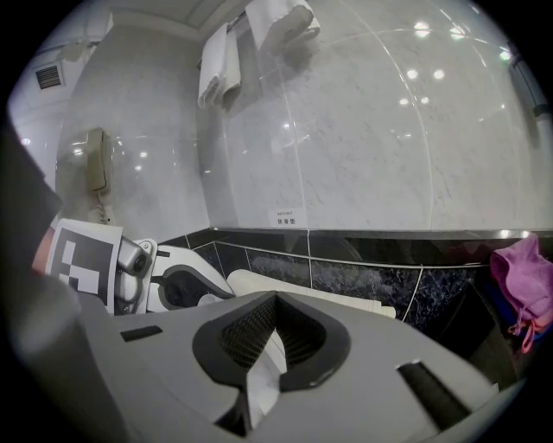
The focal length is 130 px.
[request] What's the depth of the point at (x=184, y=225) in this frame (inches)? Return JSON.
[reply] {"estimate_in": 17.9}
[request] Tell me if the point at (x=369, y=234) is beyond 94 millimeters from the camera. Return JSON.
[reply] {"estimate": true}
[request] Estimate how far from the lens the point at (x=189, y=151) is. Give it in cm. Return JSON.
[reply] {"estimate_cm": 44.6}
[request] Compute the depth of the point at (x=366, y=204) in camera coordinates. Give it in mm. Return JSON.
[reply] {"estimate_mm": 195}
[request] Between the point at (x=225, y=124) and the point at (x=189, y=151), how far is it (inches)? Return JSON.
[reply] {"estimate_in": 9.3}
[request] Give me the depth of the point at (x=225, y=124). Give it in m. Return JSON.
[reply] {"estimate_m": 0.332}
